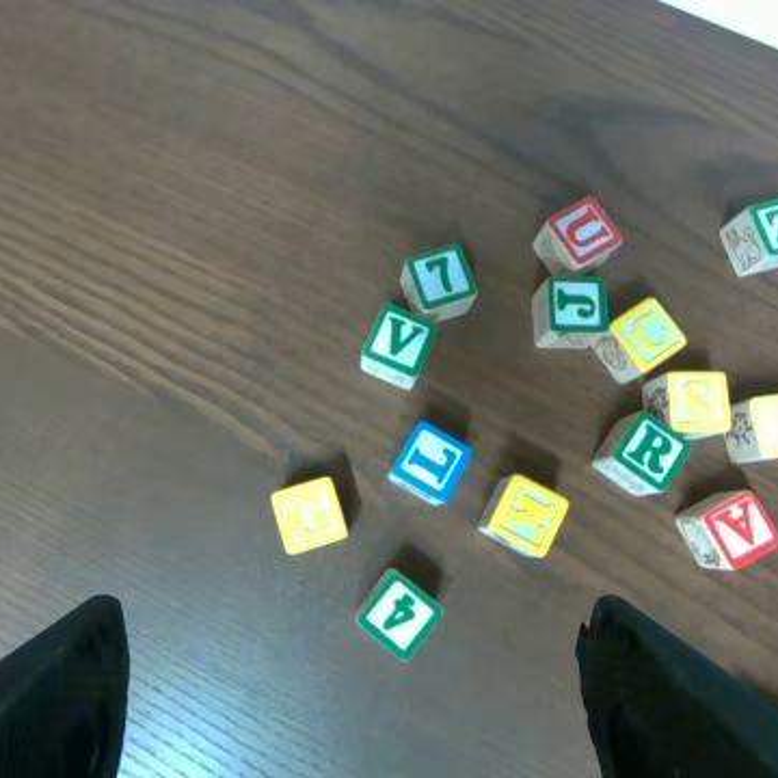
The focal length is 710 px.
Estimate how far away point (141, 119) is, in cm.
40.5
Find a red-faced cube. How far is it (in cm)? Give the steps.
Pixel: (729, 532)
Endpoints: (692, 551), (766, 510)
Size in the image = sqrt((766 - 692)**2 + (551 - 510)**2) = 85 px
Real size ~ 3.9 cm
Depth = focal length * real size / size in the image = 710 * 3.9 / 85 = 32.6 cm
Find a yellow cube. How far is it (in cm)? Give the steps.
Pixel: (307, 508)
Endpoints: (279, 525), (341, 504)
Size in the image = sqrt((341 - 279)**2 + (525 - 504)**2) = 65 px
Real size ~ 3.0 cm
Depth = focal length * real size / size in the image = 710 * 3.0 / 65 = 32.8 cm
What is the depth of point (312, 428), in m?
0.37
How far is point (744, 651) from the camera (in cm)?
35.0
